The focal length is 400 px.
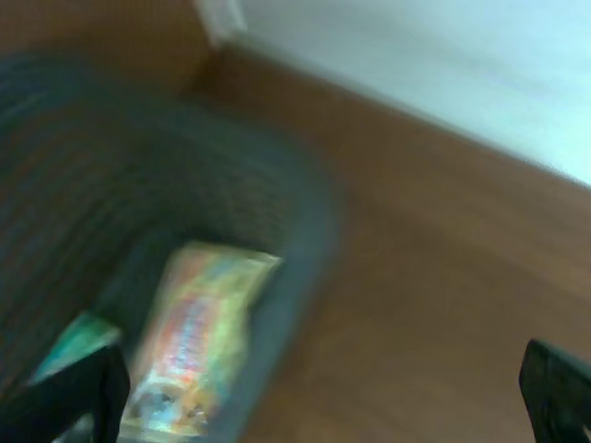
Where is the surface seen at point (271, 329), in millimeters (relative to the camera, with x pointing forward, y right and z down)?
(215, -12, 57)

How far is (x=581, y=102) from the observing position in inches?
16.53

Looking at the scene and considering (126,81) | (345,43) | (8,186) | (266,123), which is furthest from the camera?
(266,123)

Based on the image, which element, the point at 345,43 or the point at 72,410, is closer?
the point at 72,410

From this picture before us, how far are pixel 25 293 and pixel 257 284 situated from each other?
0.737ft

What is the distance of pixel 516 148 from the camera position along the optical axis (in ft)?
1.741

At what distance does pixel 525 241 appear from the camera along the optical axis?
49.4 centimetres

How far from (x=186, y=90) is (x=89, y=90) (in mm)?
368

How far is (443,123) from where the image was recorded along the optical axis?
57.1cm

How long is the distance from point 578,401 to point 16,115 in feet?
1.298

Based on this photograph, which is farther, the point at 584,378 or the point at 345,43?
the point at 345,43

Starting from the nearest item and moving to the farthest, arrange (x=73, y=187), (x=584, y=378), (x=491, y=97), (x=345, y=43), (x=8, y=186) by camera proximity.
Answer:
(x=584, y=378) → (x=8, y=186) → (x=73, y=187) → (x=491, y=97) → (x=345, y=43)

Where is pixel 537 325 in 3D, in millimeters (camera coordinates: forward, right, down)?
(454, 290, 125)

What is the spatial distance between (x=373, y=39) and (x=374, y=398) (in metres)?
0.449

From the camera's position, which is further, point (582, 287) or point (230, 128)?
point (582, 287)

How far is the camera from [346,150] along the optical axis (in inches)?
22.85

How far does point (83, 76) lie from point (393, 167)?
1.278 feet

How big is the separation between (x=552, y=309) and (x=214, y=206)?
412mm

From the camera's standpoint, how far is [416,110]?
58.3 centimetres

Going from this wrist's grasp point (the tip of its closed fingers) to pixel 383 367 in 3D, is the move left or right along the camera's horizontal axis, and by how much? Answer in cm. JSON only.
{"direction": "right", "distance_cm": 9.7}

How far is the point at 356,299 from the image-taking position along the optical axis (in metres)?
0.496

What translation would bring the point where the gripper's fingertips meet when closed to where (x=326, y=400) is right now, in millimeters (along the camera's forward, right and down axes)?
(360, 30, 171)

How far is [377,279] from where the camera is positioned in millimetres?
501

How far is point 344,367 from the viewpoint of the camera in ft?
1.530

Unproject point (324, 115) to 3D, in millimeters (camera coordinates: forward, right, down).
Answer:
(609, 45, -163)

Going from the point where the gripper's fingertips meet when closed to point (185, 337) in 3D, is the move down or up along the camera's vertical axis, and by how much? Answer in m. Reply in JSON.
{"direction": "down", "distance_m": 0.087}

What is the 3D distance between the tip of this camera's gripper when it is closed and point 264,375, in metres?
0.137
